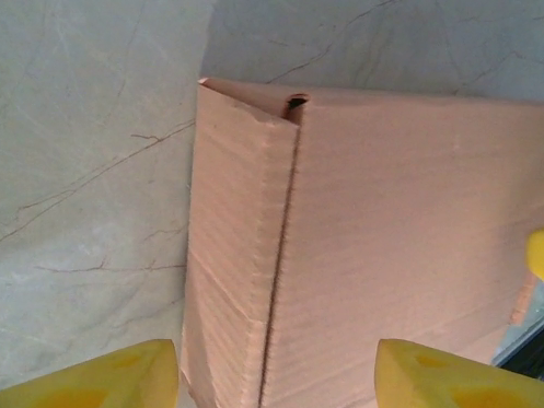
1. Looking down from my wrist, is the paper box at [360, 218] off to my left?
No.
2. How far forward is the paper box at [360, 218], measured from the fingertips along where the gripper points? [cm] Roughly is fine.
4 cm.
